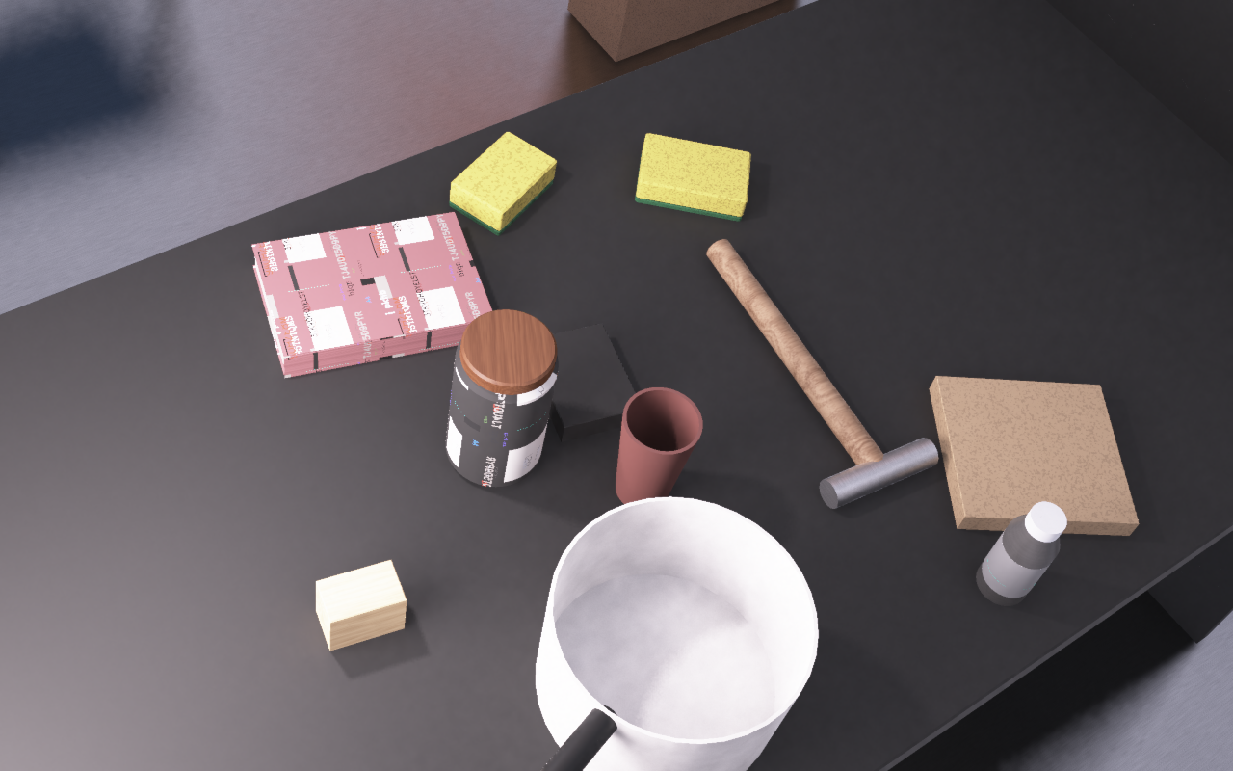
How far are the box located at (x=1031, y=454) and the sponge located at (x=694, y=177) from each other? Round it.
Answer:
0.4 m.
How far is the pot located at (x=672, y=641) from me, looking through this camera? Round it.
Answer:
1.2 m.
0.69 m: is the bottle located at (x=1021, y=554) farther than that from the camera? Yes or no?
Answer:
Yes.
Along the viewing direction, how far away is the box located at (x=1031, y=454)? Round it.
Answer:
1.4 m.
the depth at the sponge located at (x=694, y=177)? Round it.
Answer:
1.5 m.
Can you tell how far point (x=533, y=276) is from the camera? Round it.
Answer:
1.4 m.
